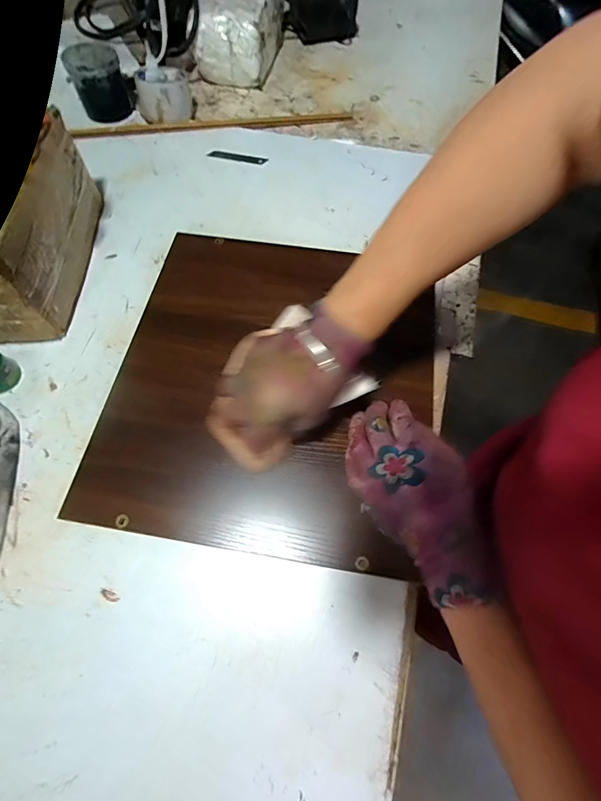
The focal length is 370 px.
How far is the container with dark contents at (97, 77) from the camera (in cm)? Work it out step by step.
Endpoints: (81, 42), (119, 122)
Physical size ≈ 14.2 cm
Apparent size = √((119 − 81)² + (122 − 42)²) = 89 px
Depth = focal length × physical size / apparent size = 370 × 14.2 / 89 = 59.0 cm
